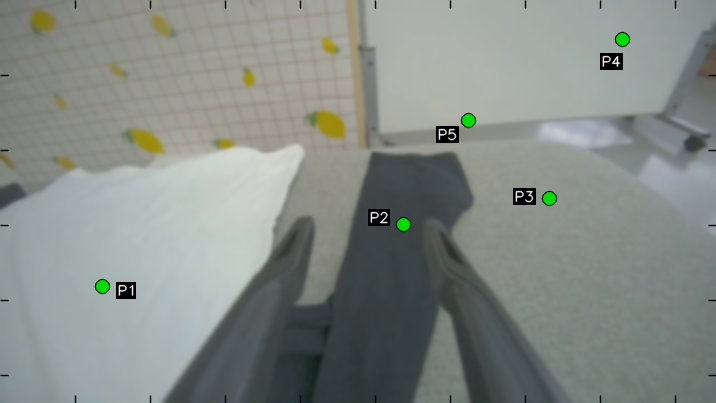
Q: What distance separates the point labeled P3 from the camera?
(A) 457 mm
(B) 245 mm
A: B
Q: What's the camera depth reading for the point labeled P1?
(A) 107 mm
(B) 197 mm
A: B
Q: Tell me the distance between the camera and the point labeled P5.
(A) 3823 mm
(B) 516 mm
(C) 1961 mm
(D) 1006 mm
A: D
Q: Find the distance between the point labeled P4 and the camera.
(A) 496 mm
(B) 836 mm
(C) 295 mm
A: B
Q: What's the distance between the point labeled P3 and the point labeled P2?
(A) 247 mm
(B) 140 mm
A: B
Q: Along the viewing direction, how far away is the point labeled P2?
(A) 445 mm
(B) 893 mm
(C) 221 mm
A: C
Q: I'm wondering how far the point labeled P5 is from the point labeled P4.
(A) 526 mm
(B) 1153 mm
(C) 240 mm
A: A
